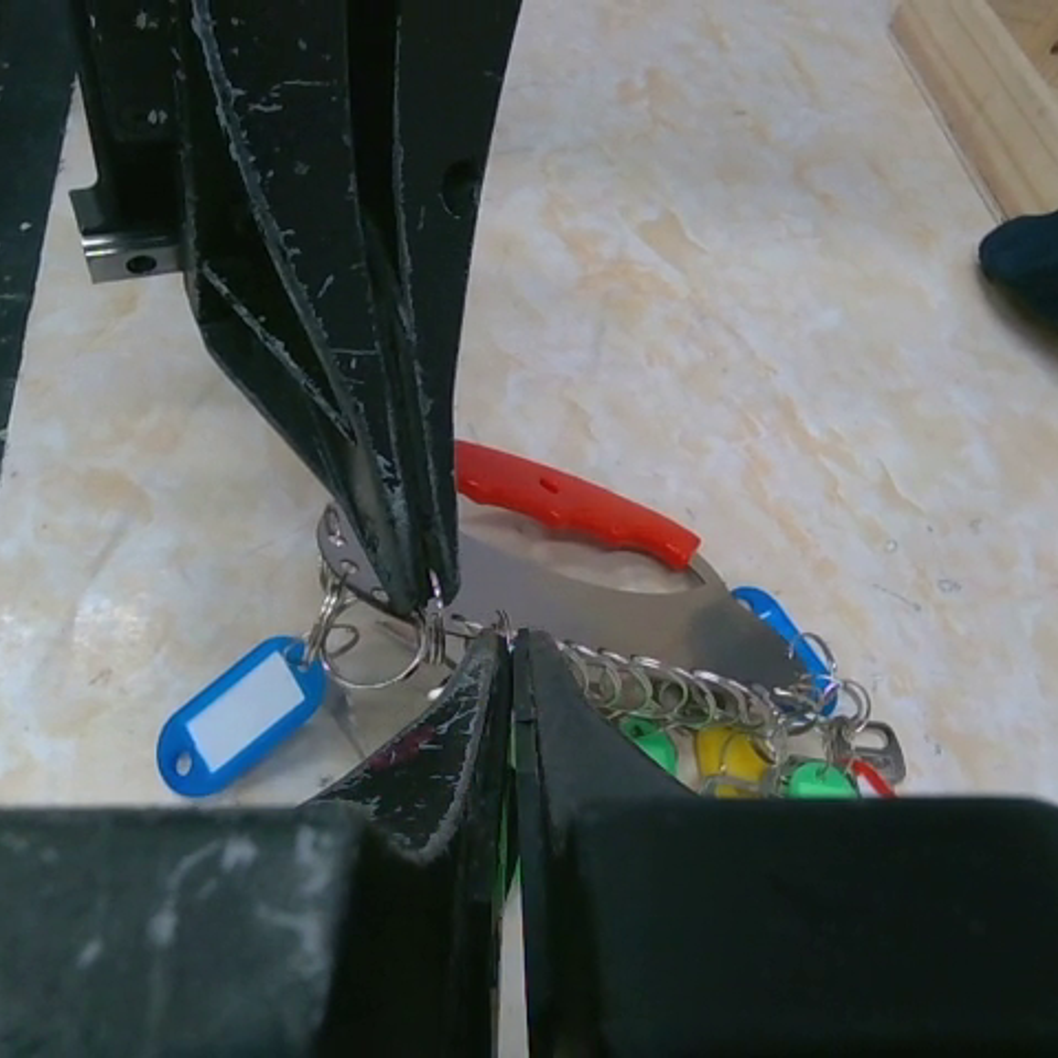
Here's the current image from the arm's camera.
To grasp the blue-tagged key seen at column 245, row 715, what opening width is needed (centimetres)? Maybe 2.2 centimetres.
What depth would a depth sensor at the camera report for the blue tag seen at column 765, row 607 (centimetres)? The camera is 27.7 centimetres from the blue tag seen at column 765, row 607.
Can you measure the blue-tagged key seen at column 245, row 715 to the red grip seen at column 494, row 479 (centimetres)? roughly 10.3 centimetres
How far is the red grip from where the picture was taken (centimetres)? It's about 26.7 centimetres away.
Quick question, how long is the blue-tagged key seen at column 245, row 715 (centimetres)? 4.1 centimetres.
